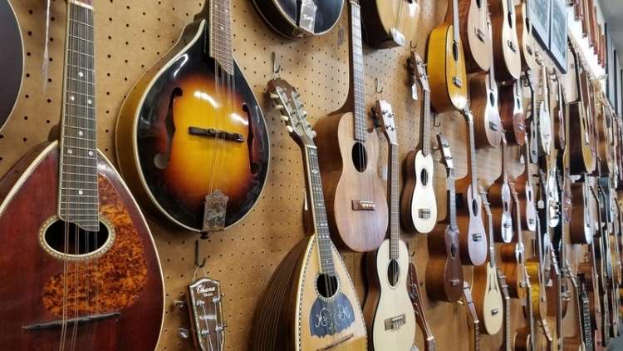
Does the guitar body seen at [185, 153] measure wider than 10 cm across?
yes

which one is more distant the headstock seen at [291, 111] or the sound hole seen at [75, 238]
headstock

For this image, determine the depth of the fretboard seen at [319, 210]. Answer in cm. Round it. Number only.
116

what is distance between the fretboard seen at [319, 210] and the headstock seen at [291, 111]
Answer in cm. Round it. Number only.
21

